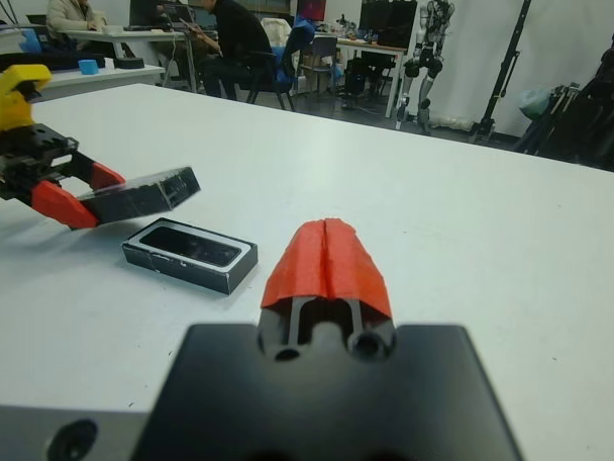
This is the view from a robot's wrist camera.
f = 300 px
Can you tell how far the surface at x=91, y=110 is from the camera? The camera is 0.65 meters from the surface at x=91, y=110.
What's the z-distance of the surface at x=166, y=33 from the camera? Somewhere near 2.54 meters.
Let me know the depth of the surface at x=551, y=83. 2.65 meters from the camera.
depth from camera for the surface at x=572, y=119 About 1.59 meters from the camera.
